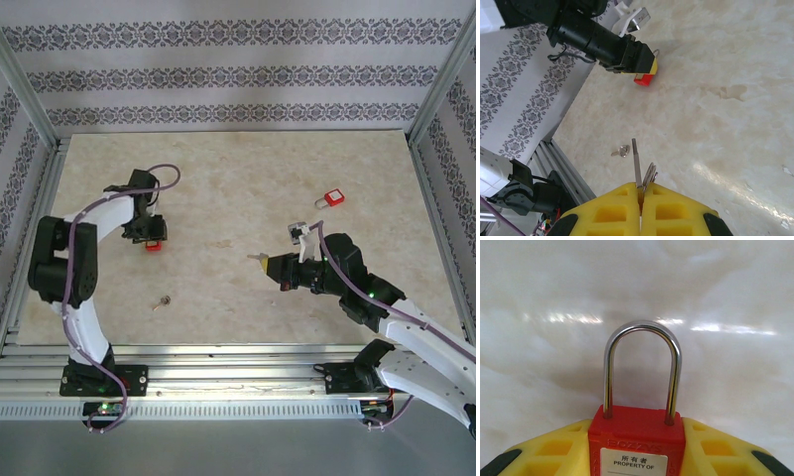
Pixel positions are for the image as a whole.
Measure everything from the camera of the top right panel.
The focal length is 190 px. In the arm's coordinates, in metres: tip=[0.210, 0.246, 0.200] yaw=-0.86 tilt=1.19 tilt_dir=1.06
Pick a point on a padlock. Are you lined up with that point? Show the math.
Padlock: pixel (643, 80)
Where the gripper would land if lowered vertically: (748, 226)
Offset right in the picture ≈ -0.113 m
Offset up in the picture ≈ 0.279 m
Picture right, in the arm's axes = (cos(yaw), sin(yaw)) = (cos(-0.86), sin(-0.86)) = (0.652, -0.758)
Picture up, in the arm's axes = (-sin(yaw), cos(yaw)) = (0.758, 0.652)
Move = offset right × picture right + offset up × picture up = -0.113 × (0.652, -0.758) + 0.279 × (0.758, 0.652) = (0.138, 0.268) m
New position = tip + move = (0.210, 0.246) + (0.138, 0.268) = (0.348, 0.514) m
Length of the move = √(0.138² + 0.268²) = 0.301 m
Lined up (within 0.02 m)? 0.301 ≥ 0.02, so no
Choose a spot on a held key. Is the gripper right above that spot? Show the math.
Held key: pixel (622, 151)
Where the gripper would land if lowered vertically: (748, 226)
Offset right in the picture ≈ -0.194 m
Offset up in the picture ≈ 0.150 m
Picture right, in the arm's axes = (cos(yaw), sin(yaw)) = (cos(-0.86), sin(-0.86)) = (0.652, -0.758)
Picture up, in the arm's axes = (-sin(yaw), cos(yaw)) = (0.758, 0.652)
Move = offset right × picture right + offset up × picture up = -0.194 × (0.652, -0.758) + 0.150 × (0.758, 0.652) = (-0.013, 0.245) m
New position = tip + move = (0.210, 0.246) + (-0.013, 0.245) = (0.197, 0.491) m
Length of the move = √((-0.013)² + 0.245²) = 0.245 m
Lined up (within 0.02 m)? 0.245 ≥ 0.02, so no
